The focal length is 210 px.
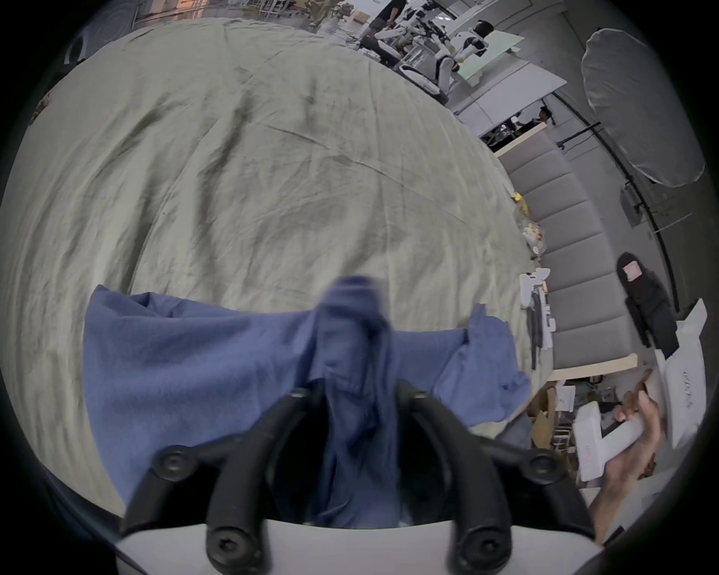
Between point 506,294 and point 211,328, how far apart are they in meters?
0.481

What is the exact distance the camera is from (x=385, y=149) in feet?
0.883

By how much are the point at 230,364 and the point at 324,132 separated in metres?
0.256

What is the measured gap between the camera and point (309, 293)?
157 mm

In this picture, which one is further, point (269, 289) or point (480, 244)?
point (480, 244)

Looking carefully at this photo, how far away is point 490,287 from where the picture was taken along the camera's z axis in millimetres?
334

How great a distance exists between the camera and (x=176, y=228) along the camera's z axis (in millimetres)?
110

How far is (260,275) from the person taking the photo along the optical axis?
0.458 ft

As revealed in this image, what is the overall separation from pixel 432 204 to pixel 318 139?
184mm

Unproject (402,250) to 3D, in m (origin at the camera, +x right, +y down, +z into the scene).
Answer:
(0.045, -0.041, 0.224)

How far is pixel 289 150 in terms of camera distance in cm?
17.7

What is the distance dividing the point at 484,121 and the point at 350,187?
3.081 meters

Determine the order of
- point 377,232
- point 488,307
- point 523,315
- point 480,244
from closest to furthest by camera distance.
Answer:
point 377,232, point 488,307, point 480,244, point 523,315

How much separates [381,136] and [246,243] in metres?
0.270

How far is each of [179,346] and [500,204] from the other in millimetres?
758

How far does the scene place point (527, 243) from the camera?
0.628 m

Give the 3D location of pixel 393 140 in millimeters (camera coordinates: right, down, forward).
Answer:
(54, -242, 291)

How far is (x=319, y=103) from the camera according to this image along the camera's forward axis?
0.224 m

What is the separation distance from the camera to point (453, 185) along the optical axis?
36.5cm

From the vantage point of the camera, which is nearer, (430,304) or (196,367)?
(196,367)

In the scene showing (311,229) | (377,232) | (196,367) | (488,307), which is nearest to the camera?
(196,367)

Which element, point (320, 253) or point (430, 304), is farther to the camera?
point (430, 304)

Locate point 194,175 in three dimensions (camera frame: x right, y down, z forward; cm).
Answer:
(-13.3, -9.1, 12.2)
